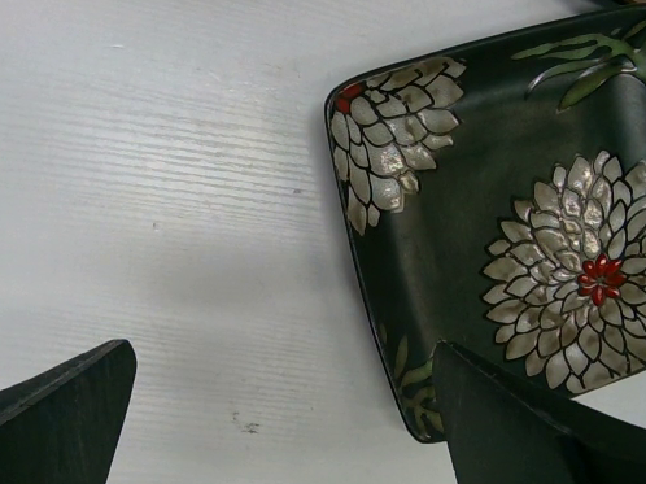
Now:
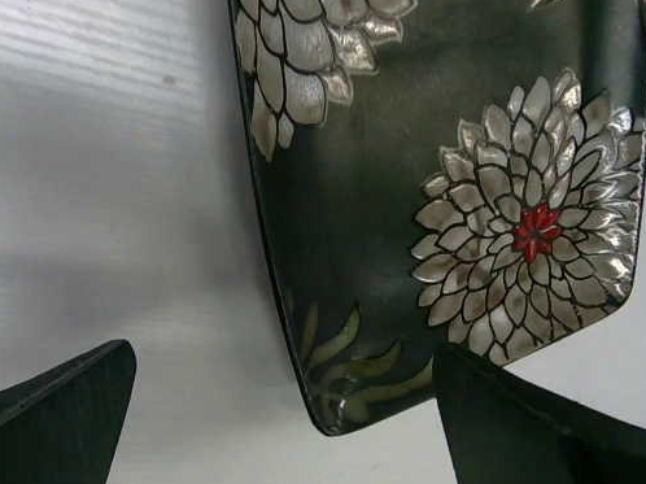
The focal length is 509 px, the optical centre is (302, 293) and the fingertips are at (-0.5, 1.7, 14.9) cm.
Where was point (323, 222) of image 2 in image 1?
[407, 276]
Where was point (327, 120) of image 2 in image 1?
[404, 206]
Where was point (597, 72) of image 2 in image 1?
[630, 147]
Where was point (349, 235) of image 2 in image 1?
[429, 286]
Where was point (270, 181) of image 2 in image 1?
[363, 247]
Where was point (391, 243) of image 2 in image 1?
[465, 292]
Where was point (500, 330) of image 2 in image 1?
[575, 363]
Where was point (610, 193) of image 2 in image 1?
out of view
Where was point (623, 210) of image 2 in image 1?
out of view
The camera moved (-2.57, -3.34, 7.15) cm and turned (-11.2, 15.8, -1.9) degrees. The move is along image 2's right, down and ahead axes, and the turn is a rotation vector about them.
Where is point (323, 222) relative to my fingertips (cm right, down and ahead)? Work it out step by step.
In image 1: (407, 276)
Lens distortion: small
With the camera's turn undone = (407, 276) rotated by (11.2, -15.8, 1.9) degrees = (268, 176)
Parallax in x = 268 - 323 = -55 px
Pixels from centre = 268 - 302 = -34 px
Depth = (focal length · move right - pixels from centre · move ahead) / parallax = (509 · (-2.57) - (-34) · 7.15) / (-55) = (-1308.13 - (-243.1)) / (-55) = -1065.03 / (-55) = 19.4 cm
Right of the camera = (x - centre x) · depth / focal length = (323 - 302) · 19.4 / 509 = 0.8 cm
Down from the camera = (y - centre y) · depth / focal length = (222 - 293) · 19.4 / 509 = -2.7 cm
Offset = (right, down, depth) - fingertips = (0.8, -2.7, 19.4) - (-0.5, 1.7, 14.9) = (1.3, -4.4, 4.5) cm
Between the fingers? no
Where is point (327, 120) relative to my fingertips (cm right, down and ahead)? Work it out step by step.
In image 1: (404, 206)
Lens distortion: small
With the camera's turn undone = (404, 206) rotated by (11.2, -15.8, 1.9) degrees = (268, 102)
Parallax in x = 268 - 327 = -59 px
Pixels from centre = 268 - 302 = -34 px
Depth = (focal length · move right - pixels from centre · move ahead) / parallax = (509 · (-2.57) - (-34) · 7.15) / (-59) = (-1308.13 - (-243.1)) / (-59) = -1065.03 / (-59) = 18.1 cm
Right of the camera = (x - centre x) · depth / focal length = (327 - 302) · 18.1 / 509 = 0.9 cm
Down from the camera = (y - centre y) · depth / focal length = (120 - 293) · 18.1 / 509 = -6.2 cm
Offset = (right, down, depth) - fingertips = (0.9, -6.2, 18.1) - (-0.5, 1.7, 14.9) = (1.4, -7.9, 3.2) cm
Between the fingers? no
